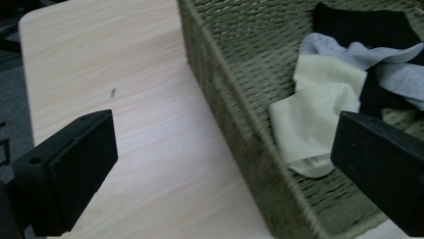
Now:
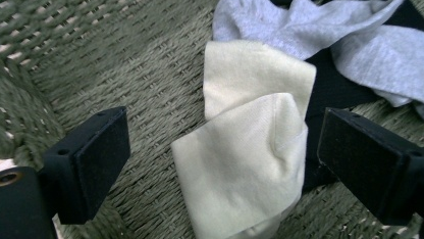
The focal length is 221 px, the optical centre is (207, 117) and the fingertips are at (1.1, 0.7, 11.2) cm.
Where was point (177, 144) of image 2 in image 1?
[274, 105]
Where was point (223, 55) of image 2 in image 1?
[309, 61]
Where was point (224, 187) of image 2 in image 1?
[303, 130]
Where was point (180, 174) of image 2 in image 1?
[274, 121]
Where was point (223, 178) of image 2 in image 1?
[303, 124]
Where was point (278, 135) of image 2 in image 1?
[340, 104]
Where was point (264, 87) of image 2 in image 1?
[332, 80]
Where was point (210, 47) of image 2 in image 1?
[302, 56]
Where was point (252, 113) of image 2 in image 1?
[325, 91]
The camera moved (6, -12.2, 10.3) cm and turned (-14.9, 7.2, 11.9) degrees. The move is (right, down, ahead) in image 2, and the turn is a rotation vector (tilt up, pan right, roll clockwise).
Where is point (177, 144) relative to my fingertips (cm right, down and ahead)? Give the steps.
Match in image 1: (274, 105)
Lens distortion: small
Corrected for the turn = (274, 105) rotated by (14.9, -7.2, -11.9) degrees = (238, 35)
Parallax in y = 35 - 144 = -109 px
Pixels from centre = 35 - 117 = -82 px
Depth = (focal length * move down - pixels from centre * move ahead) / parallax = (221 * (-12.2) - (-82) * 10.3) / (-109) = (-2696.2 - (-844.6)) / (-109) = -1851.6 / (-109) = 17.0 cm
Right of the camera = (x - centre x) * depth / focal length = (177 - 207) * 17.0 / 221 = -2.3 cm
Down from the camera = (y - centre y) * depth / focal length = (144 - 117) * 17.0 / 221 = 2.1 cm
From the fingertips = (right, down, depth) - fingertips = (-2.3, 2.1, 17.0) - (1.1, 0.7, 11.2) = (-3.4, 1.4, 5.8) cm
Would the fingertips close on that exact spot? no
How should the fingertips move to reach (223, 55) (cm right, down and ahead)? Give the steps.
Match in image 1: (309, 61)
Lens distortion: small
Corrected for the turn = (309, 61) rotated by (14.9, -7.2, -11.9) degrees = (266, -21)
Parallax in y = -21 - 55 = -76 px
Pixels from centre = -21 - 117 = -138 px
Depth = (focal length * move down - pixels from centre * move ahead) / parallax = (221 * (-12.2) - (-138) * 10.3) / (-76) = (-2696.2 - (-1421.4)) / (-76) = -1274.8 / (-76) = 16.8 cm
Right of the camera = (x - centre x) * depth / focal length = (223 - 207) * 16.8 / 221 = 1.2 cm
Down from the camera = (y - centre y) * depth / focal length = (55 - 117) * 16.8 / 221 = -4.7 cm
From the fingertips = (right, down, depth) - fingertips = (1.2, -4.7, 16.8) - (1.1, 0.7, 11.2) = (0.1, -5.4, 5.6) cm
Would the fingertips close on that exact spot? no
